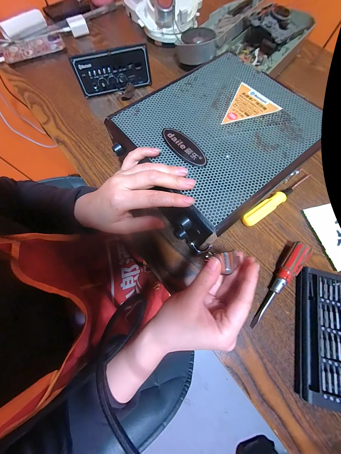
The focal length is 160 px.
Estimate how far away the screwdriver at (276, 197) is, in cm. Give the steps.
Opposite edges: (243, 224), (309, 174)
True size across the view ≈ 13.8 cm
Size in pixels = √((309 − 243)² + (224 − 174)²) = 83 px
Distance from the camera = focal length × true size / size in pixels = 160 × 13.8 / 83 = 26.6 cm
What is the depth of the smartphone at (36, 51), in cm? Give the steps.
Opposite edges: (2, 56), (62, 40)
True size across the view ≈ 16.2 cm
Size in pixels = √((62 − 2)² + (56 − 40)²) = 62 px
Distance from the camera = focal length × true size / size in pixels = 160 × 16.2 / 62 = 41.8 cm
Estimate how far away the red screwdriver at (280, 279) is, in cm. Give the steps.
Opposite edges: (304, 243), (252, 328)
True size across the view ≈ 14.0 cm
Size in pixels = √((304 − 252)² + (328 − 243)²) = 100 px
Distance from the camera = focal length × true size / size in pixels = 160 × 14.0 / 100 = 22.4 cm
